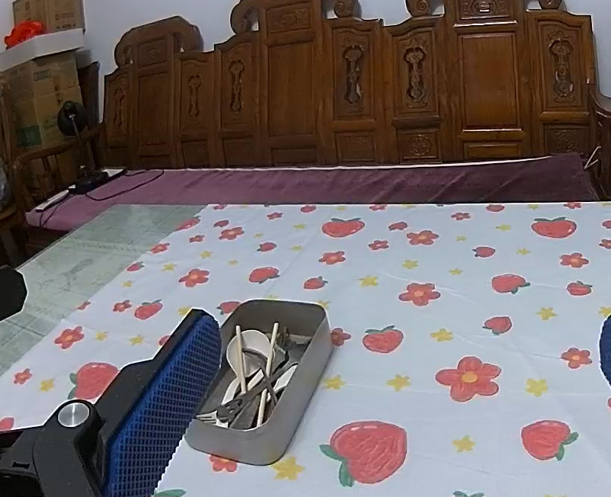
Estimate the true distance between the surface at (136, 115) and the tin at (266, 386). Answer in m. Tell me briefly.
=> Best guess: 1.83 m.
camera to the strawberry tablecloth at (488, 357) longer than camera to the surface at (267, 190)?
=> no
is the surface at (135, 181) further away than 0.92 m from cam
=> yes
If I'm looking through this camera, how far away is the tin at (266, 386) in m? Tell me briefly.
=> 0.50 m.
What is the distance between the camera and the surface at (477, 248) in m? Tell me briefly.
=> I'd estimate 0.71 m.
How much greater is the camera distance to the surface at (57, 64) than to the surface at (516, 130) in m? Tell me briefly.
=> Something like 0.58 m.
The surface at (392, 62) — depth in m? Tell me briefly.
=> 1.46 m, roughly.
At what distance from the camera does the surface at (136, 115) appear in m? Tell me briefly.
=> Depth: 2.00 m.
